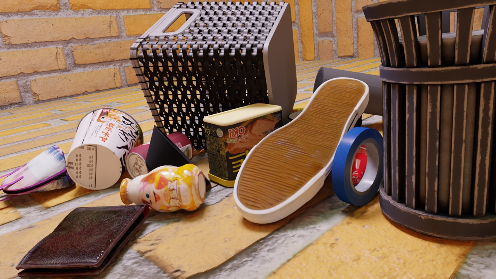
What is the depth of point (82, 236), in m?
0.393
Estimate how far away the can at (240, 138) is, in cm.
57.8
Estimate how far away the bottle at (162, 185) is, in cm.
47.7
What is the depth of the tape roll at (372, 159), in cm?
43.1
